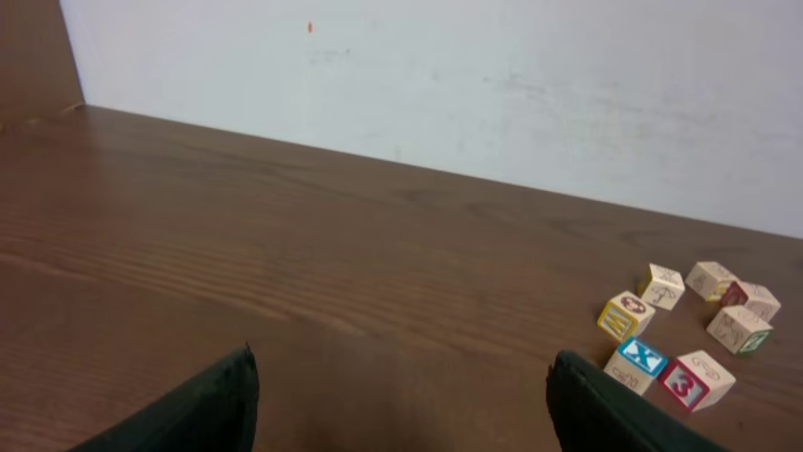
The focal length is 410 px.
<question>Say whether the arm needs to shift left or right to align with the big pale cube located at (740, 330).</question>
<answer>right</answer>
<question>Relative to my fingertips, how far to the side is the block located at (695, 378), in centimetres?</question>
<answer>right by 21.3 centimetres</answer>
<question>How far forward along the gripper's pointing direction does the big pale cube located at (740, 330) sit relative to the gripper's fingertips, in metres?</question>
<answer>0.210 metres</answer>
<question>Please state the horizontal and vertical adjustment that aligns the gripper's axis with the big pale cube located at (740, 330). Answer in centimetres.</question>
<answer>right by 29.7 centimetres / down by 16.7 centimetres</answer>
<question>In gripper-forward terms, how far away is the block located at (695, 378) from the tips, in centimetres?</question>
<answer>14.6 centimetres</answer>
